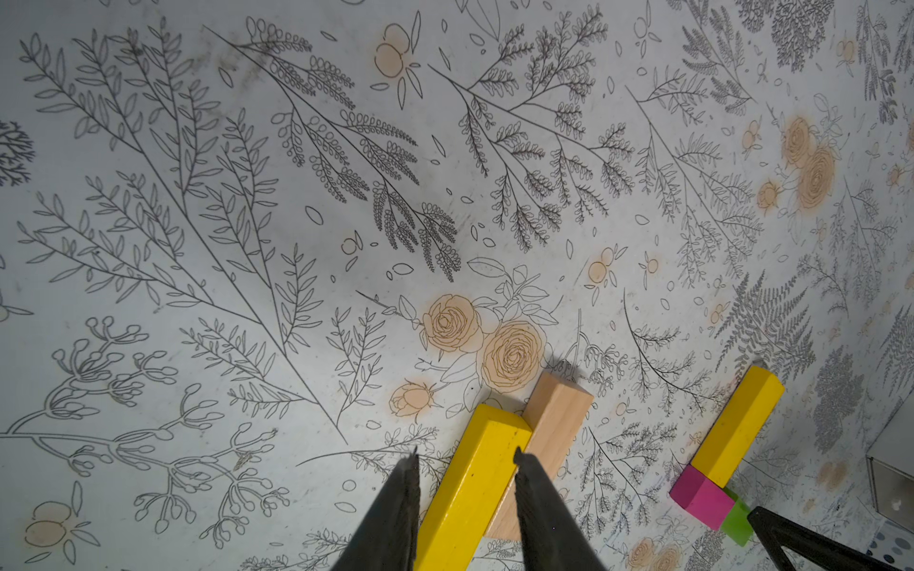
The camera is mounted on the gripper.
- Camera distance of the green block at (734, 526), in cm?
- Roughly 28.0 cm from the viewpoint.
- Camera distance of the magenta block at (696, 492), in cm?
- Roughly 24.7 cm from the viewpoint.
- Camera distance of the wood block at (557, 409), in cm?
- Roughly 17.3 cm from the viewpoint.
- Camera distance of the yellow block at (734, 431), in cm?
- Roughly 24.8 cm from the viewpoint.
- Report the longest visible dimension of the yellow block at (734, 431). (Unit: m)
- Approximately 0.089 m.
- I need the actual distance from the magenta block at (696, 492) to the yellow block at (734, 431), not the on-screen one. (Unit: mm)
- roughly 53 mm
